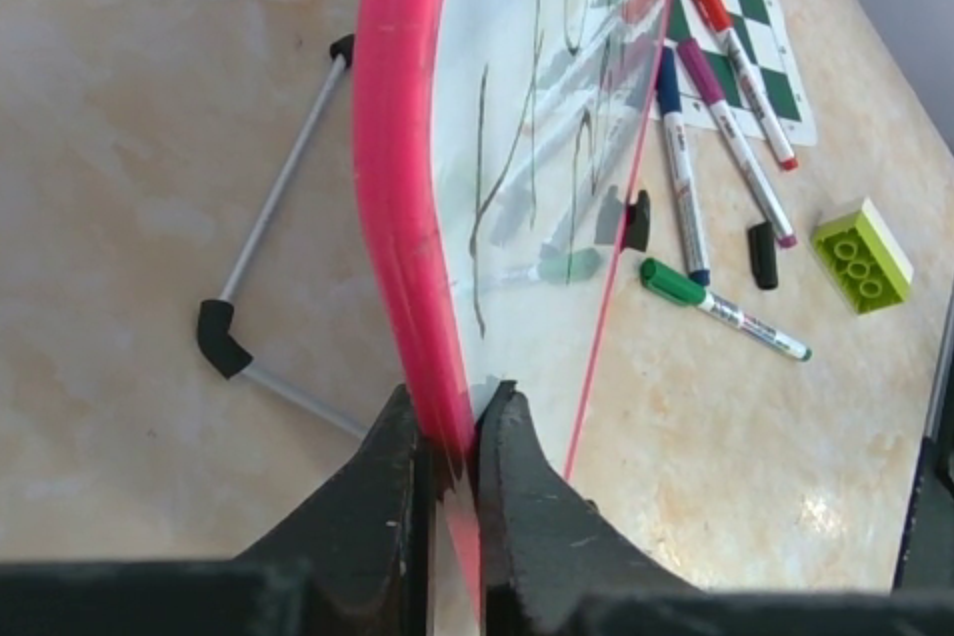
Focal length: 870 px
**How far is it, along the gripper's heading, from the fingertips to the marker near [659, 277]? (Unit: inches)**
8.2 inches.

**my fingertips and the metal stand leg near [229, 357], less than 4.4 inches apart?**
Nope.

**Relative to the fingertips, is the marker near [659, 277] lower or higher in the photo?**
Higher.

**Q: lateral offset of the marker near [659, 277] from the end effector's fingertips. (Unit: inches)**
Right by 4.0 inches.

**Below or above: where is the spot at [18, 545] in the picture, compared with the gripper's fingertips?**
Below.

